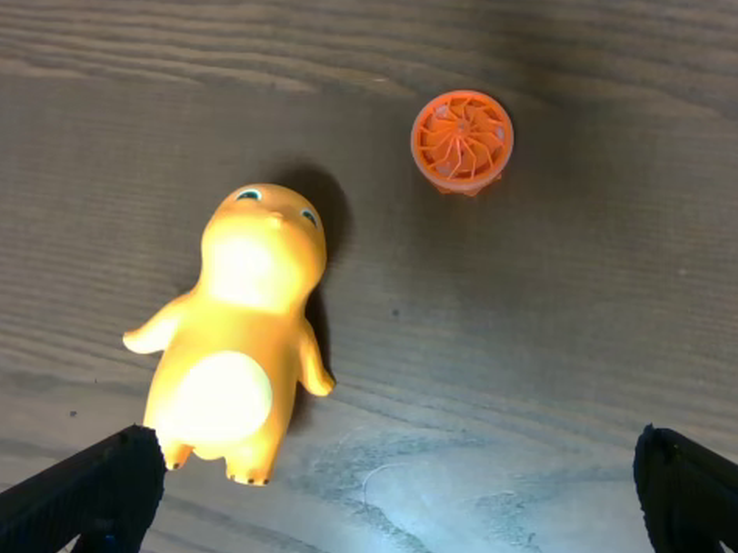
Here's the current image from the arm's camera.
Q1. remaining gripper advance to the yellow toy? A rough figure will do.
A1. 0.12 metres

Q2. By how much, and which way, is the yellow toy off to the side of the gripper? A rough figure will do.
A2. left 0.07 metres

